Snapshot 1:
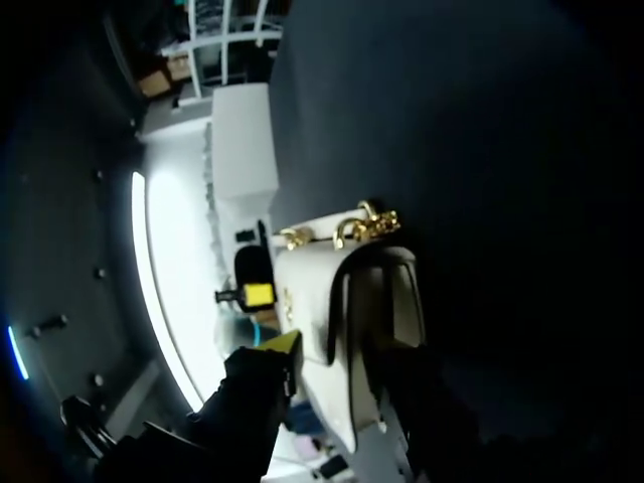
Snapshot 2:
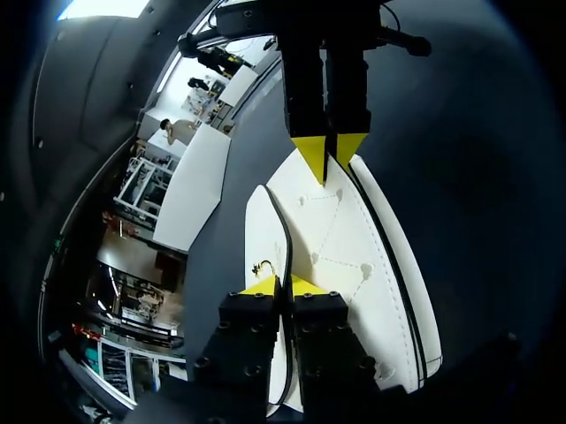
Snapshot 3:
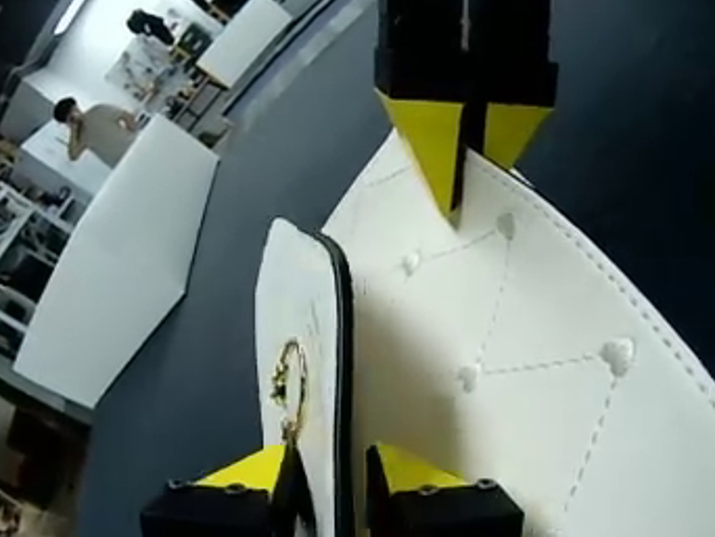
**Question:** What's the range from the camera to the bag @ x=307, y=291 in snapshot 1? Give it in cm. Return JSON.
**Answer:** {"result_cm": 12.9}

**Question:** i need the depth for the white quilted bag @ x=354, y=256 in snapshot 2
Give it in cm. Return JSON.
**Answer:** {"result_cm": 10.0}

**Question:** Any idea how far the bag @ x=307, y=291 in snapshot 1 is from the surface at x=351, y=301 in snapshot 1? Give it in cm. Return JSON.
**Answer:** {"result_cm": 3.7}

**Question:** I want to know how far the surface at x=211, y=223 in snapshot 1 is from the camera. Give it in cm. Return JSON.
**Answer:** {"result_cm": 186.7}

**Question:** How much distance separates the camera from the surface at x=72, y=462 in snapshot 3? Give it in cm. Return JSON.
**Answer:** {"result_cm": 338.6}

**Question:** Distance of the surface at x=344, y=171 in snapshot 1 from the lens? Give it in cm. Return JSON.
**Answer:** {"result_cm": 16.3}

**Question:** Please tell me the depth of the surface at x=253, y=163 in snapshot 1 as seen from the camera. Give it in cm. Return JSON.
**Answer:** {"result_cm": 42.4}

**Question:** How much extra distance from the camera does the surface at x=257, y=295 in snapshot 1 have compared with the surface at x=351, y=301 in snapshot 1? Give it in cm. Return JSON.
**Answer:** {"result_cm": 14.9}

